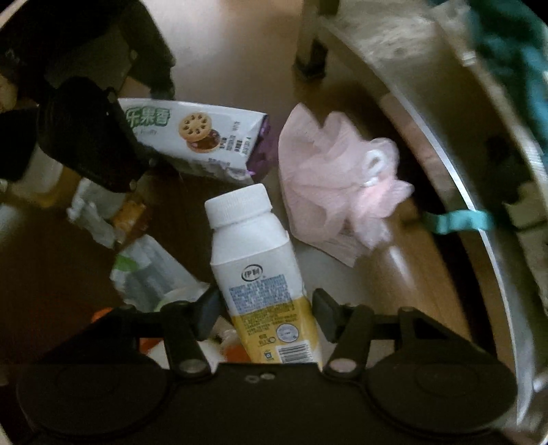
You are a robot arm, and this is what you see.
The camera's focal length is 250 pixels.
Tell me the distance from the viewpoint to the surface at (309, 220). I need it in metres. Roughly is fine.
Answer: Around 0.25 m
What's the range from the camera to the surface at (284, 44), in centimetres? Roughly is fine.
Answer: Around 34 cm
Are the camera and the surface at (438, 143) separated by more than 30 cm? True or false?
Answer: False
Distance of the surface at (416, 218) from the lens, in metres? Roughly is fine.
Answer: Around 0.30 m
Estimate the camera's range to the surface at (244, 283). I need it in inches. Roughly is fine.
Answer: Around 5 in
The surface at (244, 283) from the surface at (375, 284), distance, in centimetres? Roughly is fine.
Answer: Around 23 cm
